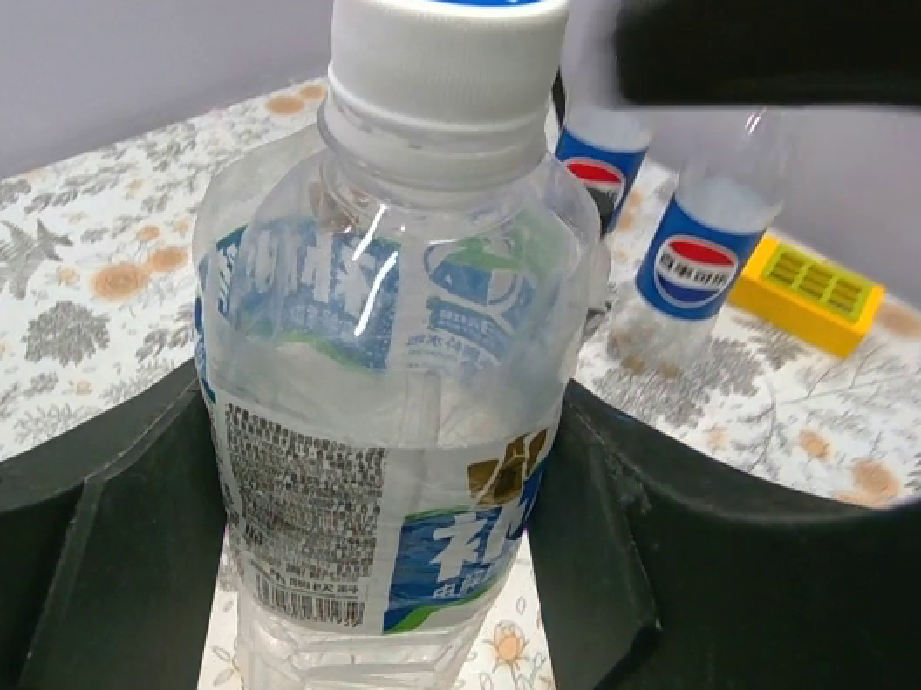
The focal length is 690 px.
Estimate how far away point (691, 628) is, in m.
0.063
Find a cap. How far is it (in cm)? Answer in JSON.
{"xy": [445, 32], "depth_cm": 7.4}
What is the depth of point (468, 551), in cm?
10.3
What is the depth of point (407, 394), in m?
0.089
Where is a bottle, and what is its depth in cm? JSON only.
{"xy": [391, 311], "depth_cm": 8.7}
